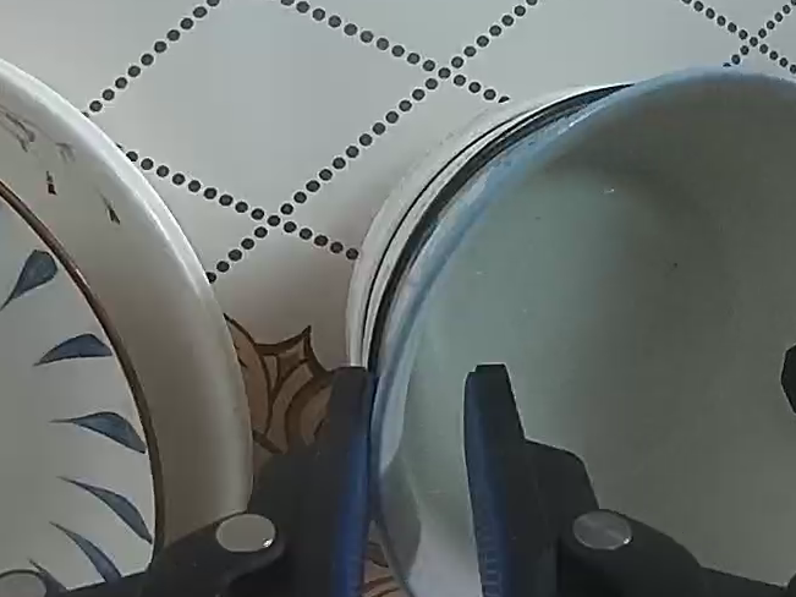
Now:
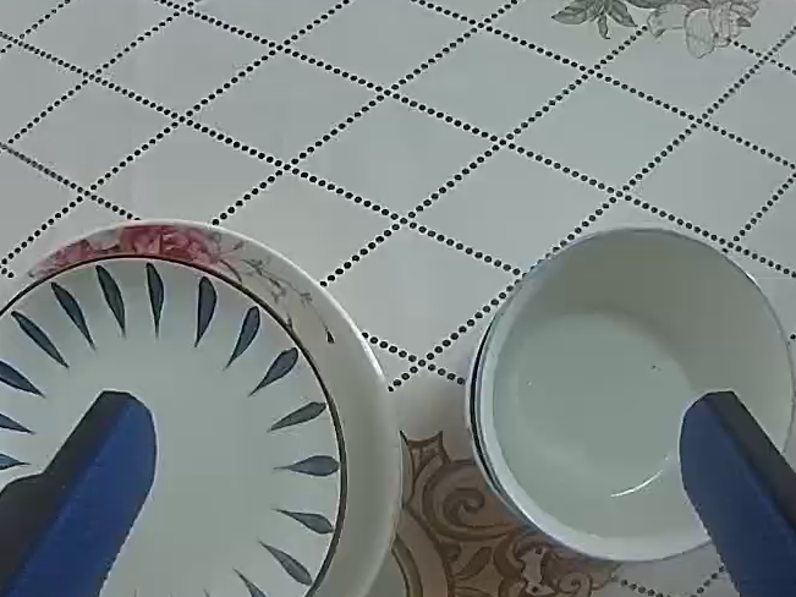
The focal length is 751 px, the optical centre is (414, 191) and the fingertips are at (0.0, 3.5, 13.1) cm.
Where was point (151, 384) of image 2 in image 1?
out of view
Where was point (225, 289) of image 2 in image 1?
out of view
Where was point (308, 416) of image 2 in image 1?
[83, 351]
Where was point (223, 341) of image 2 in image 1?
out of view
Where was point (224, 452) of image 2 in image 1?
out of view
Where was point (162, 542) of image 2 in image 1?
out of view
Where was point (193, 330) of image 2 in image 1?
out of view
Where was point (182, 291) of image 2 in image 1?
out of view
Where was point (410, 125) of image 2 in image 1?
out of view
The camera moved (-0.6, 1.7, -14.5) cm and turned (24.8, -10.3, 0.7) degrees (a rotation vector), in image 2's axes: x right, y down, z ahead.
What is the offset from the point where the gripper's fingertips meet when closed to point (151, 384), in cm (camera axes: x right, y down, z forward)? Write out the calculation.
Match in image 1: out of view, so can't triangulate
Estimated depth ≈ 30.5 cm
Right of the camera ≈ -11.4 cm
Down from the camera ≈ 8.4 cm
From the fingertips = (right, down, depth) − fingertips = (-11.4, 8.4, 30.5) − (0.0, 3.5, 13.1) = (-11.4, 4.9, 17.4) cm
Between the fingers? no
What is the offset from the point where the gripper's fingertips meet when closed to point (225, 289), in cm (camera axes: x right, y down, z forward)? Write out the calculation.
Match in image 1: out of view, so can't triangulate
Estimated depth ≈ 29.7 cm
Right of the camera ≈ -7.7 cm
Down from the camera ≈ 4.0 cm
From the fingertips = (right, down, depth) − fingertips = (-7.7, 4.0, 29.7) − (0.0, 3.5, 13.1) = (-7.7, 0.5, 16.6) cm
Between the fingers? no
